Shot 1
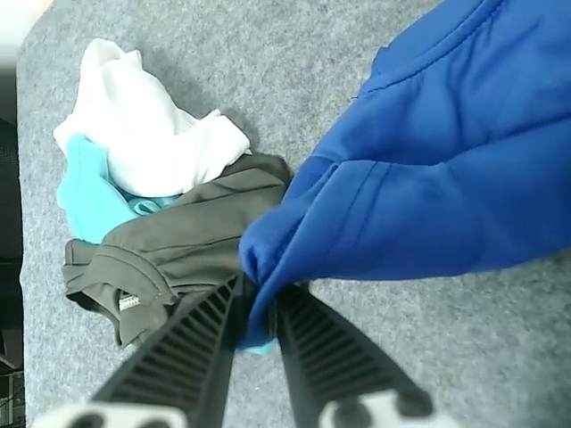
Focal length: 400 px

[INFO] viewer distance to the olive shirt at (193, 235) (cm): 24.1
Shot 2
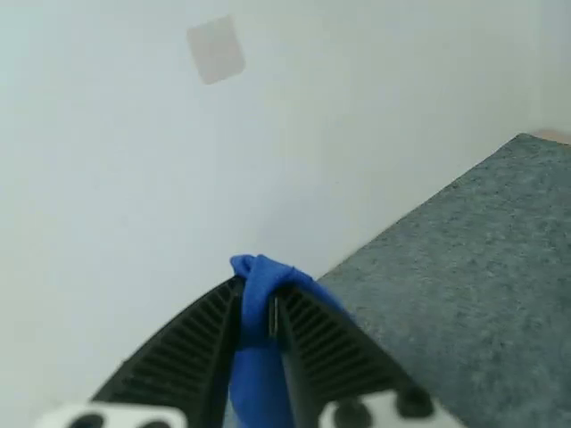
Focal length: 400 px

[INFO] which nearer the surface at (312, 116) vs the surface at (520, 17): surface at (312, 116)
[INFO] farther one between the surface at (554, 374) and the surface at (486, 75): surface at (486, 75)
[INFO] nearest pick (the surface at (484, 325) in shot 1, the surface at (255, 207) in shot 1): surface at (484, 325) in shot 1
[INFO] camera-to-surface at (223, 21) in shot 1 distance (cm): 31.4
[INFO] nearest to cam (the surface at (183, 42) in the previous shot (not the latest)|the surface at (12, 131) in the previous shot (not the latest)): surface at (183, 42) in the previous shot (not the latest)
